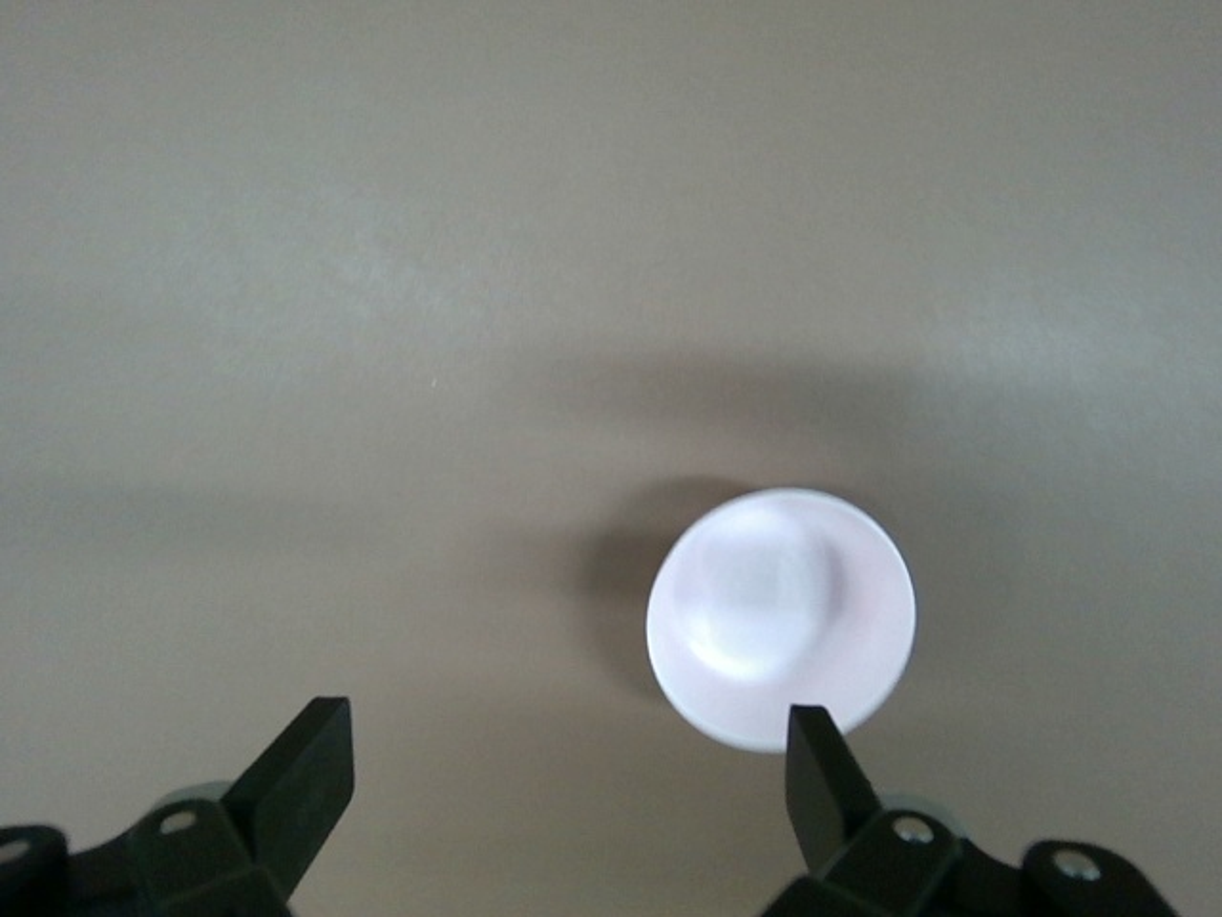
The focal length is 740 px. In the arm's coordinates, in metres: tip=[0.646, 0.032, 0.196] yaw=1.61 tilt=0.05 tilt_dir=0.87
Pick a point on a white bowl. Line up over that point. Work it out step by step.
White bowl: pixel (783, 602)
Going straight down, the gripper lands at: (579, 544)
Offset right in the picture: about 0.098 m
Offset up in the picture: about -0.030 m
Picture right, in the arm's axes = (cos(yaw), sin(yaw)) = (cos(1.61), sin(1.61)) = (-0.039, 0.999)
Picture up, in the arm's axes = (-sin(yaw), cos(yaw)) = (-0.999, -0.039)
Move = offset right * picture right + offset up * picture up = 0.098 * (-0.039, 0.999) + (-0.030) * (-0.999, -0.039) = (0.026, 0.099) m
New position = tip + move = (0.646, 0.032) + (0.026, 0.099) = (0.672, 0.131) m
Distance to move = sqrt(0.026^2 + 0.099^2) = 0.102 m
Lined up already (within 0.02 m)? 0.102 >= 0.02, so no
